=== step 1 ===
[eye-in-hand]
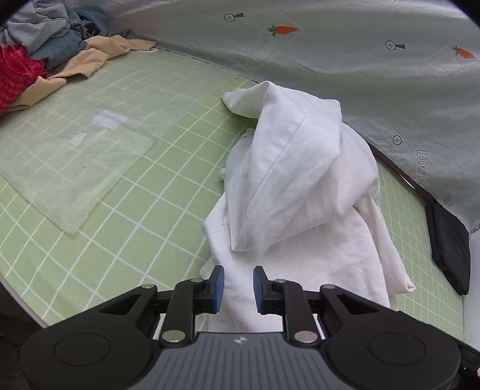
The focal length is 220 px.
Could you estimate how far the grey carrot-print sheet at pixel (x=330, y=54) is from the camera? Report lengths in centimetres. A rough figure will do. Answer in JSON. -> {"result_cm": 43}
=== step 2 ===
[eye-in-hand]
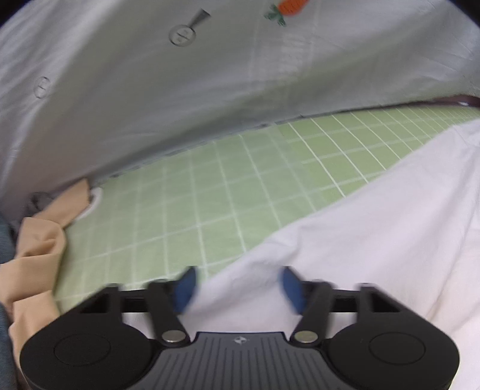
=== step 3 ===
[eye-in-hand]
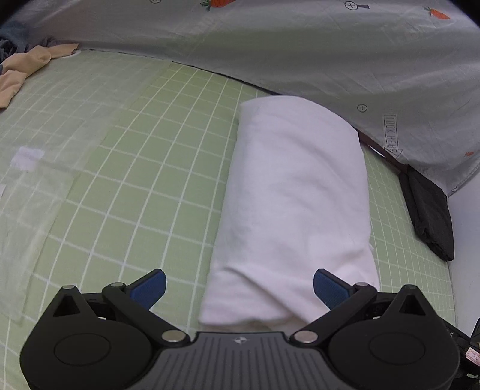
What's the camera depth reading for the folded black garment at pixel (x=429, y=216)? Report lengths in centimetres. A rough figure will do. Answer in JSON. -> {"result_cm": 43}
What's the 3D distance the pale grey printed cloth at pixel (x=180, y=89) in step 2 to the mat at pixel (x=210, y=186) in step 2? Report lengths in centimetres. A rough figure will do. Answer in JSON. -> {"result_cm": 14}
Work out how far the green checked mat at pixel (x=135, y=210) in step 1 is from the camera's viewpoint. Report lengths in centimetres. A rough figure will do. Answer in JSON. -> {"result_cm": 25}
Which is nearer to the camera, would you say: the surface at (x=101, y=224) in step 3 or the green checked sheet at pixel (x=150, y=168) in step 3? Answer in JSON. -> {"result": "surface at (x=101, y=224) in step 3"}
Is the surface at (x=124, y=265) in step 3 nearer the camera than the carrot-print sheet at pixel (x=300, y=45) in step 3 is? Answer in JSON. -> {"result": true}
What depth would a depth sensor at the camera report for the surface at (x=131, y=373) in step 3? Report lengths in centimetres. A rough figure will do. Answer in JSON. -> {"result_cm": 4}
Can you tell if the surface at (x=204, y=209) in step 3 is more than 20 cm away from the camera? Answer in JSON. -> {"result": true}
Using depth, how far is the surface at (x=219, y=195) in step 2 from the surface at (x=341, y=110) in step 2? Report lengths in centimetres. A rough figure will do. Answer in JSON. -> {"result_cm": 26}
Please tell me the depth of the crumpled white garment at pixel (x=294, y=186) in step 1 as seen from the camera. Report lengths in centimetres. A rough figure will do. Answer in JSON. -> {"result_cm": 19}
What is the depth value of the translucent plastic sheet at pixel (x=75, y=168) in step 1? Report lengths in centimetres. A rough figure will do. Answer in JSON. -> {"result_cm": 25}
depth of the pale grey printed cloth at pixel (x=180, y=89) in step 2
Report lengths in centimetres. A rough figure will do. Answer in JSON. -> {"result_cm": 25}
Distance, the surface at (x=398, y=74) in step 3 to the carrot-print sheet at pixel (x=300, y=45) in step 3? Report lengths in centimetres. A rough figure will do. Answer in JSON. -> {"result_cm": 25}
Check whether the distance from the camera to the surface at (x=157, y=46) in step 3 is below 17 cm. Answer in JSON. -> {"result": false}
